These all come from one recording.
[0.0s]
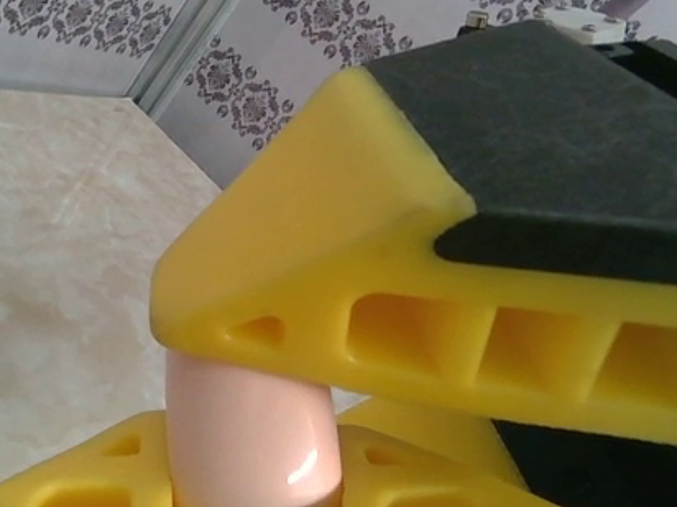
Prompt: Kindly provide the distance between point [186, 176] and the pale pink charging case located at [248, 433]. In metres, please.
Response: around 0.603m

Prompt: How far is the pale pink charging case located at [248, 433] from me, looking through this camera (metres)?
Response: around 0.069m

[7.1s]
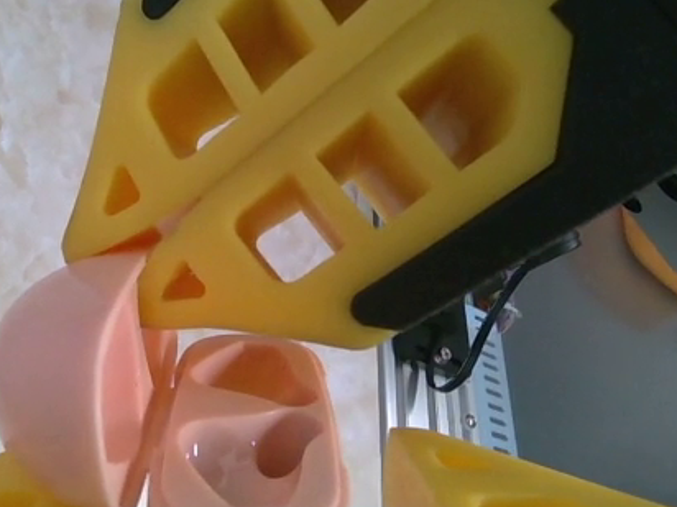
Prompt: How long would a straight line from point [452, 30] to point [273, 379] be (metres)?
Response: around 0.051m

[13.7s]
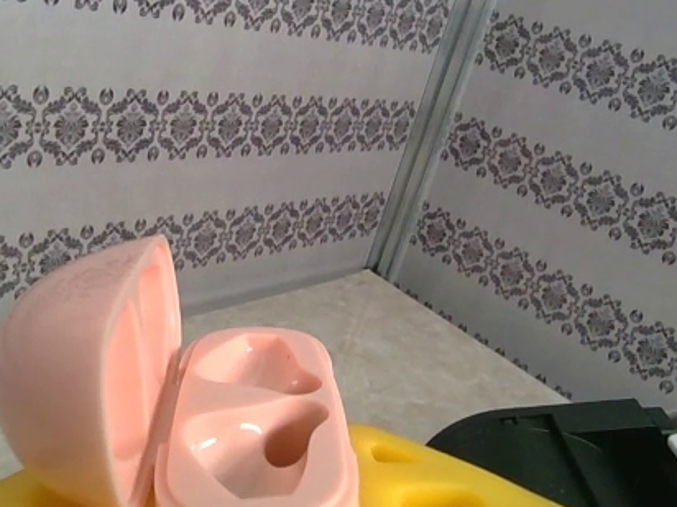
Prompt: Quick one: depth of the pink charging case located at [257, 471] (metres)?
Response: around 0.074m

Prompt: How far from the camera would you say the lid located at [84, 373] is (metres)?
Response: around 0.056m

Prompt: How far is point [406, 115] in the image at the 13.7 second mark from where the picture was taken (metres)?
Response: around 0.882m

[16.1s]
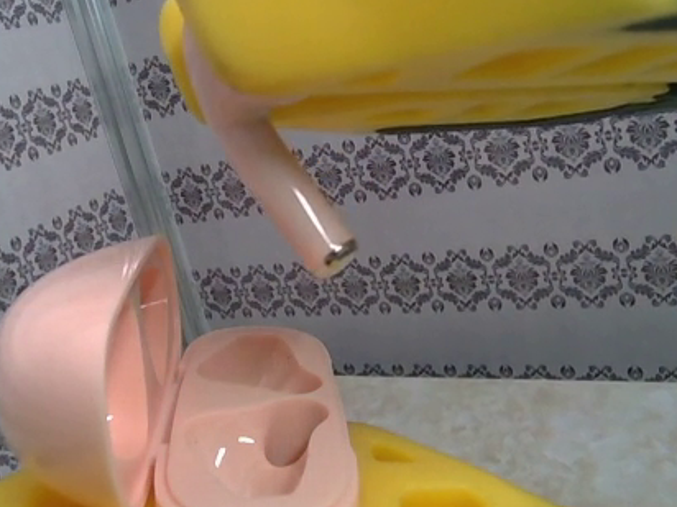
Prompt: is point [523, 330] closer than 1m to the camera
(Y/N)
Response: Y

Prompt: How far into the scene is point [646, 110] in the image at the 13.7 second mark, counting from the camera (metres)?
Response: around 0.741m

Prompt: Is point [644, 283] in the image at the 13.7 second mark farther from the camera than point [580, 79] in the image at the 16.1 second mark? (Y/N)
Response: Y

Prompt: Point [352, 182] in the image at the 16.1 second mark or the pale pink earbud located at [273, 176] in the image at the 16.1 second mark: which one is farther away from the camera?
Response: point [352, 182] in the image at the 16.1 second mark

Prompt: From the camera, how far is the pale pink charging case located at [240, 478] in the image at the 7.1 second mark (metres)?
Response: around 0.073m

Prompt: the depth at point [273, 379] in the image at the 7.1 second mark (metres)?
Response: around 0.090m

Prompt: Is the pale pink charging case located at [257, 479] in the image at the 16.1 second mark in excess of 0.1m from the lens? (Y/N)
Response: N

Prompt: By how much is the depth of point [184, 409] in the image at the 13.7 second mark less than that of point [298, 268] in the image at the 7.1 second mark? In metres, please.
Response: 0.374m

